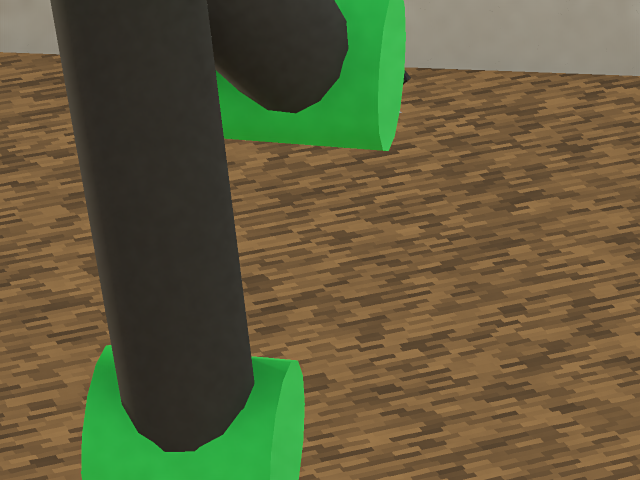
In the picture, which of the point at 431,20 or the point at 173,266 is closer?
the point at 173,266

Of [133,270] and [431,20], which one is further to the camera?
[431,20]

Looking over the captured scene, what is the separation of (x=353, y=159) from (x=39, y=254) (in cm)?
53.7

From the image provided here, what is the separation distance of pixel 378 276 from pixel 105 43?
8.985 feet

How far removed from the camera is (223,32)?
47.69 inches

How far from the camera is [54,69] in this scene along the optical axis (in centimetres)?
450.0

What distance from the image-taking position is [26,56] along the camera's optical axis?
454.9 cm

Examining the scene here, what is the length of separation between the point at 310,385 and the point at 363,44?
2243 millimetres

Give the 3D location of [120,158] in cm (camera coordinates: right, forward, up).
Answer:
(-8.1, 115.2, 3.3)

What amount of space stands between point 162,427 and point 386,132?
19.9 cm

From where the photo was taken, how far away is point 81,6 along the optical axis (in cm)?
109.8

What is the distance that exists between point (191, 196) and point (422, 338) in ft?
8.253

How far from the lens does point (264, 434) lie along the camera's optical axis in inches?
50.25

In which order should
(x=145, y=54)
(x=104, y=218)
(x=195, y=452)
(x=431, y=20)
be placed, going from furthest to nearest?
1. (x=431, y=20)
2. (x=195, y=452)
3. (x=104, y=218)
4. (x=145, y=54)

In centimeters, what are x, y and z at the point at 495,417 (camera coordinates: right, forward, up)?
(21.6, 349.0, -21.8)

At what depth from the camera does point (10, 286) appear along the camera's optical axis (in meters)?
3.814

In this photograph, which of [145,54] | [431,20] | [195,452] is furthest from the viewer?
[431,20]

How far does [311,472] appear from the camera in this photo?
3372 millimetres

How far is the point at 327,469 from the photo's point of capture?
11.083 feet

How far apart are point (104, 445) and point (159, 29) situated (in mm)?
256

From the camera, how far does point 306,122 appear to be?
135.5 centimetres

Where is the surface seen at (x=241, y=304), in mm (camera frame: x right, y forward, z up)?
(-35, 1247, -28)
